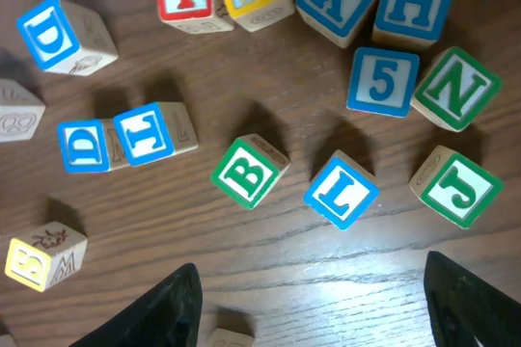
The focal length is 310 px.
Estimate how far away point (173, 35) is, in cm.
19.1
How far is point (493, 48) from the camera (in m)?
0.168
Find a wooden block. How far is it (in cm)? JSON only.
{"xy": [47, 251], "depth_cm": 20.5}
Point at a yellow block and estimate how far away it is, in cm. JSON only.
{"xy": [28, 263], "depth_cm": 20.5}
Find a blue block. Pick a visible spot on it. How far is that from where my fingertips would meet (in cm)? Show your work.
Where the fingertips would meet: at (304, 286), depth ≈ 9.5 cm
Blue block: at (383, 77), depth ≈ 15.0 cm
Ahead = object depth - fingertip depth = 15.0 - 9.5 = 5.5 cm
Right of the fingertips ≈ 3.8 cm
Down from the fingertips ≈ -8.0 cm
Total distance = √(ahead² + right² + down²) = √(5.5² + 3.8² + (-8.0)²) = 10.4 cm
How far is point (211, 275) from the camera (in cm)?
22.2
